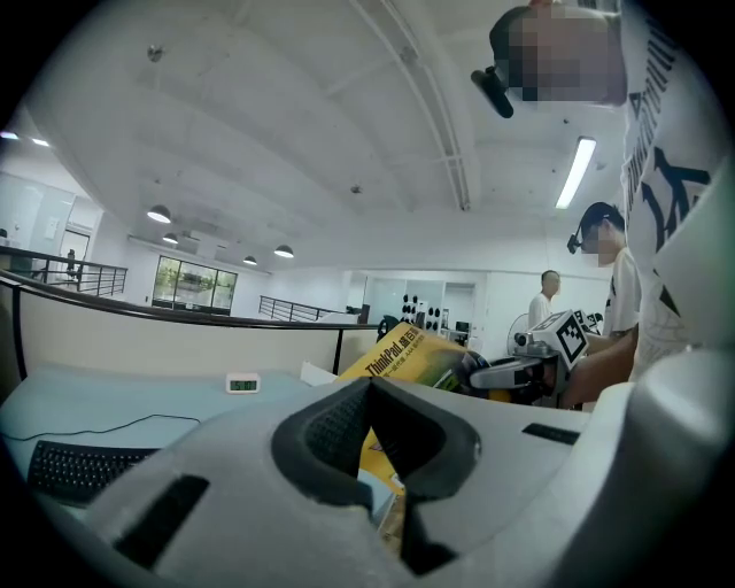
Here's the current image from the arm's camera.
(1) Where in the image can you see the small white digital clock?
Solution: (241, 383)
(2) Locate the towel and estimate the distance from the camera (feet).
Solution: Not found.
